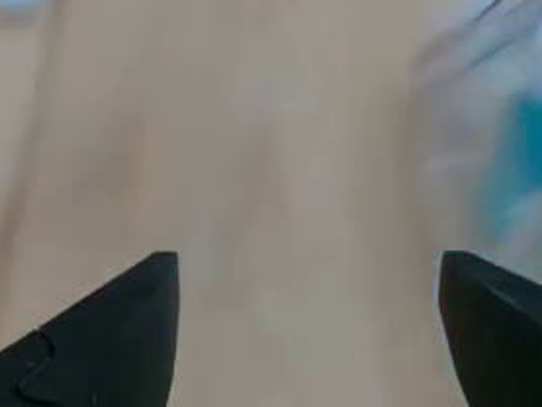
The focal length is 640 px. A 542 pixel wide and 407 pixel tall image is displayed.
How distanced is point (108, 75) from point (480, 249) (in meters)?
0.19

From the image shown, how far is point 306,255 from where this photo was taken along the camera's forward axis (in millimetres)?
245

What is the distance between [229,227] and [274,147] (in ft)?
0.14

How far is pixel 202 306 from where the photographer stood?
235 millimetres

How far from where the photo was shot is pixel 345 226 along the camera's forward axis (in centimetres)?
25.2

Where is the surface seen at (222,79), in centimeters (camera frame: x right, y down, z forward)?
(-2.4, -6.0, 30.0)

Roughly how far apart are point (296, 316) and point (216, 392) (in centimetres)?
3.9

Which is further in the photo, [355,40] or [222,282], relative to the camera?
[355,40]

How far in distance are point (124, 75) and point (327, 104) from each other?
3.96 inches

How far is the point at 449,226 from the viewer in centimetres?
24.9

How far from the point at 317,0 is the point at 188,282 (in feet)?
0.56

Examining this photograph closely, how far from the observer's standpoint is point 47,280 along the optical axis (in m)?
0.24

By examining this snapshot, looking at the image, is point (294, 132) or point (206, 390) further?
point (294, 132)

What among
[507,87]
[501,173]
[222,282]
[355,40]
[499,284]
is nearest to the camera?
[499,284]

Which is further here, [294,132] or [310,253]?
[294,132]

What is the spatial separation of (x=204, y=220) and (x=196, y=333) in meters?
0.05

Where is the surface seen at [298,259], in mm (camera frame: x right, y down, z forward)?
(10, 21, 244)

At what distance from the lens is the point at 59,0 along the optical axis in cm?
34.0

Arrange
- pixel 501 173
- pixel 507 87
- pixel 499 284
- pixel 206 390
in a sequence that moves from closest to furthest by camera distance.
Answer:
pixel 499 284 → pixel 206 390 → pixel 501 173 → pixel 507 87

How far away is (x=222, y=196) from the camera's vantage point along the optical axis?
0.861 feet

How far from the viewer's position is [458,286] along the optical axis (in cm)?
10.0

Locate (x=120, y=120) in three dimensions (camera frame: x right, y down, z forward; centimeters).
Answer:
(-7.0, -3.9, 28.8)

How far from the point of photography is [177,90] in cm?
29.7
